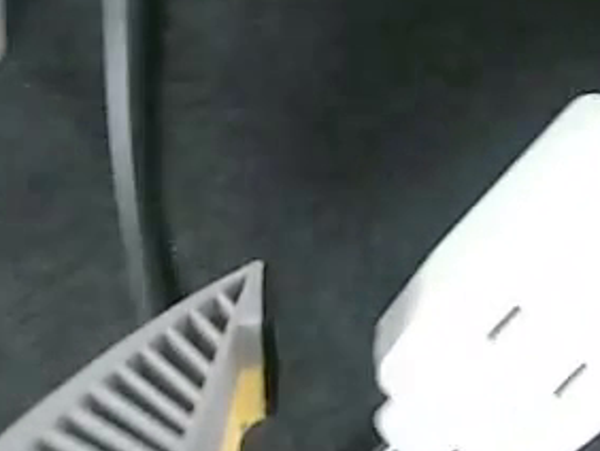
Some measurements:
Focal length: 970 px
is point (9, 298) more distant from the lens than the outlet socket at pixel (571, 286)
yes
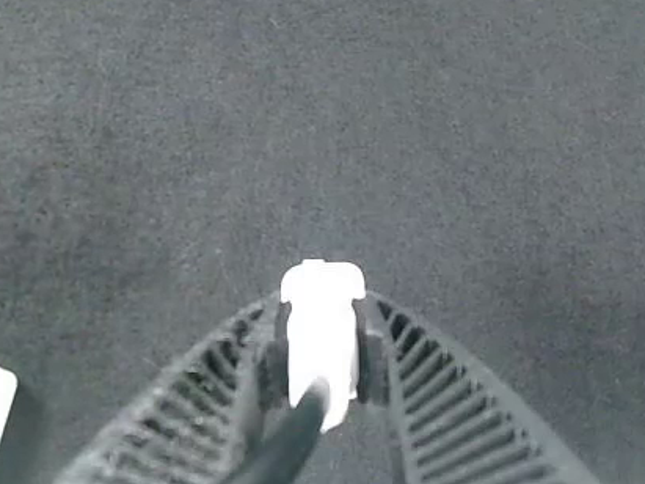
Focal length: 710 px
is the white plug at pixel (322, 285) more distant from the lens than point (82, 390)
no
